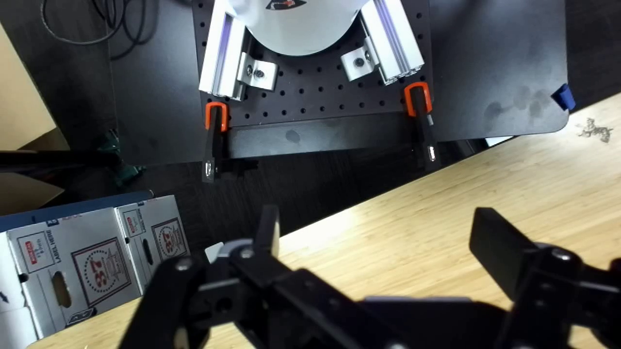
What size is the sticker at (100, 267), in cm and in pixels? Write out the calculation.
Real size ≈ 14.4 cm
Opposite edges: (93, 245), (110, 296)
Size in pixels = √((110 - 93)² + (296 - 245)²) = 54 px
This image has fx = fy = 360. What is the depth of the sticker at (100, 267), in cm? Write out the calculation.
Distance = focal length · real size / size in pixels = 360 · 14.4 / 54 = 96.0 cm
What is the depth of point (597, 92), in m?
1.142
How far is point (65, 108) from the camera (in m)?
1.455
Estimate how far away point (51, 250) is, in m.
0.826
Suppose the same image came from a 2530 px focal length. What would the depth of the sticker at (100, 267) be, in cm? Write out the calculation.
Distance = focal length · real size / size in pixels = 2530 · 14.4 / 54 = 674.7 cm
